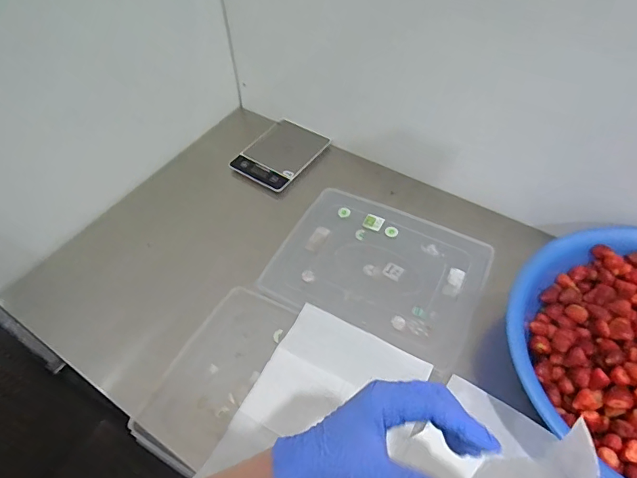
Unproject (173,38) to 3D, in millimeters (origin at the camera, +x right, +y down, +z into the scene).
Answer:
(-270, -374, 819)

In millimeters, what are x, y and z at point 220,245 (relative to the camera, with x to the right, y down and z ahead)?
(-182, 13, 821)

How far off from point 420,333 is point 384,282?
4.47 inches

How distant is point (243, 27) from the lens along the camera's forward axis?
936 millimetres

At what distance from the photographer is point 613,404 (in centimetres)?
55.8

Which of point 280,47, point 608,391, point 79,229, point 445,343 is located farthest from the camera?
point 280,47

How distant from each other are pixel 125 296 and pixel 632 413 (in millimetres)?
789

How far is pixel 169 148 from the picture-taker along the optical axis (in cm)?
95.1

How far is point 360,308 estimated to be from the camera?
735 millimetres

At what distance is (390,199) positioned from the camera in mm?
905

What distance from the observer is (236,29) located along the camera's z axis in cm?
93.1

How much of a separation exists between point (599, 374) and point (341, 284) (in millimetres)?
392

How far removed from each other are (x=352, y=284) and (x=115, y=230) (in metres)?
0.479

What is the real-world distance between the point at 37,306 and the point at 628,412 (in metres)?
0.919

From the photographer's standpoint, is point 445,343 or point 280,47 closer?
point 445,343

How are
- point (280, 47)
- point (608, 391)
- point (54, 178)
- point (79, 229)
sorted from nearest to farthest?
1. point (608, 391)
2. point (54, 178)
3. point (79, 229)
4. point (280, 47)

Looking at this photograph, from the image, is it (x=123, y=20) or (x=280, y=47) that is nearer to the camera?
(x=123, y=20)

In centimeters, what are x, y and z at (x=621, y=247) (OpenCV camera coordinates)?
(47.0, 1.4, 68.1)

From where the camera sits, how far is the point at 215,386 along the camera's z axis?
684 mm

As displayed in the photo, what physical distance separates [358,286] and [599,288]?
36.7 cm

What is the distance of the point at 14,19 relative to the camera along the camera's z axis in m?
0.490

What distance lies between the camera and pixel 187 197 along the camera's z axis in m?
0.881
